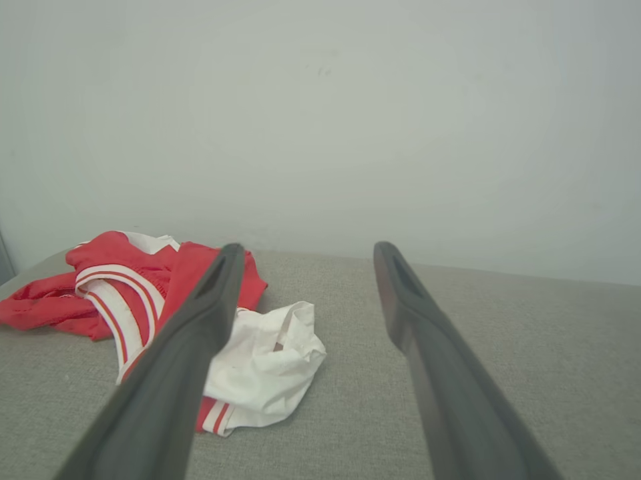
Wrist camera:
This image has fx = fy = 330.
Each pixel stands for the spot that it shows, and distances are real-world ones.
- d(pixel x=227, y=212, pixel x=151, y=77): 11 in
- camera-to-pixel x=331, y=240 distance: 27 in
- Euclidean distance pixel x=170, y=23 to pixel x=11, y=93: 14 in
